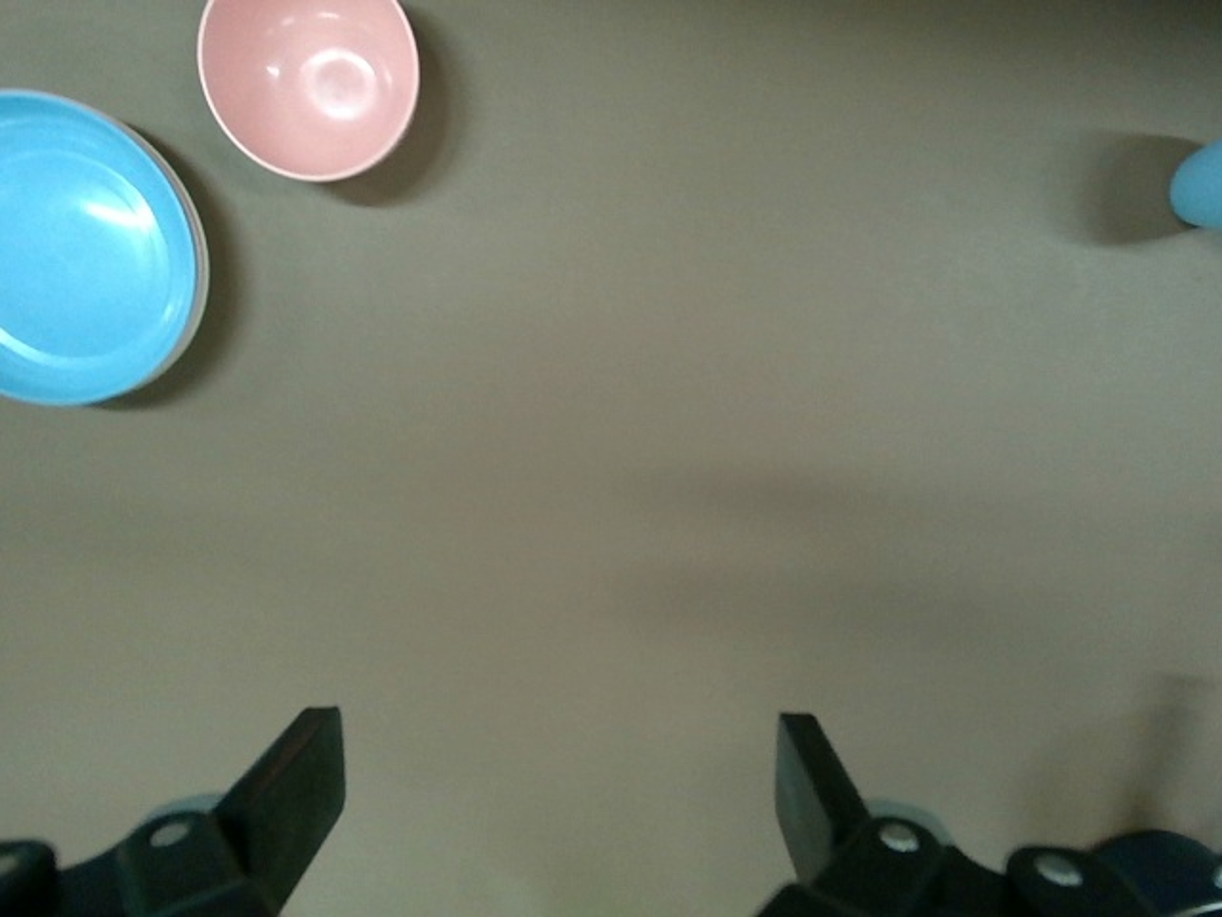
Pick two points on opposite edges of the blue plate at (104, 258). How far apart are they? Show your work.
True span ≈ 18.5 cm
Edges: (103, 115), (103, 398)
Span in pixels = 398 − 115 = 283 px
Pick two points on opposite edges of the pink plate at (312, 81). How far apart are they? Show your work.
True span ≈ 13.2 cm
Edges: (205, 90), (417, 90)
Span in pixels = 417 − 205 = 212 px
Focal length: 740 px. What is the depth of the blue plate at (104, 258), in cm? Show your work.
Depth = focal length × true span / span in pixels = 740 × 18.5 / 283 = 48.4 cm
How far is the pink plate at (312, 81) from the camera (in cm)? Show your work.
Depth = focal length × true span / span in pixels = 740 × 13.2 / 212 = 46.1 cm
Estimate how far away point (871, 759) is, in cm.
62.6
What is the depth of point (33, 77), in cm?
50.2
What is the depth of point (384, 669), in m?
0.598
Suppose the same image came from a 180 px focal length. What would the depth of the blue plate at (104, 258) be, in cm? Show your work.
Depth = focal length × true span / span in pixels = 180 × 18.5 / 283 = 11.8 cm
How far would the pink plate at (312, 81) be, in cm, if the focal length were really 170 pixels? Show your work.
Depth = focal length × true span / span in pixels = 170 × 13.2 / 212 = 10.6 cm
